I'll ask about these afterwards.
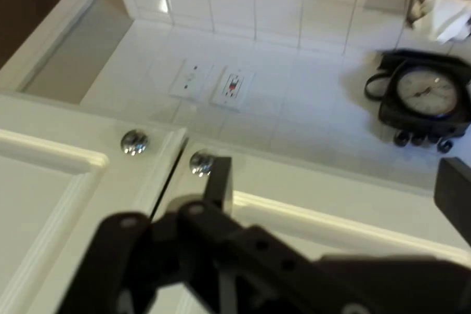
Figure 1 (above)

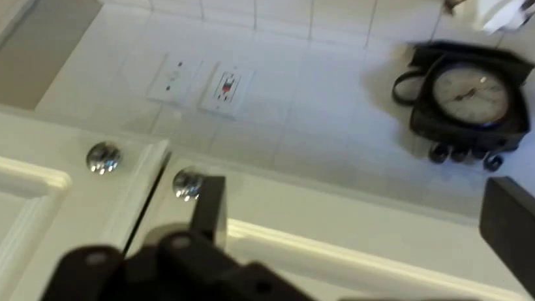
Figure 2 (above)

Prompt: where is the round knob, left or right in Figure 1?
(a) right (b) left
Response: (b) left

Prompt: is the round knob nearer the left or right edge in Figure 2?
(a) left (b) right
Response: (a) left

